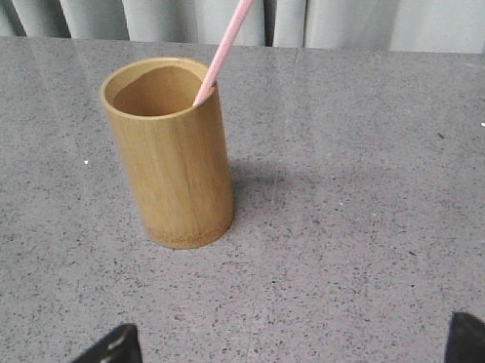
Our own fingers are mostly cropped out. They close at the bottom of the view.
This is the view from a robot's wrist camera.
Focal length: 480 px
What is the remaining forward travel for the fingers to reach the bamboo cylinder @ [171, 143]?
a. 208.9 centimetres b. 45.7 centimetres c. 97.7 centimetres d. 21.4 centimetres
d
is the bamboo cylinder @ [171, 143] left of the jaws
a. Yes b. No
a
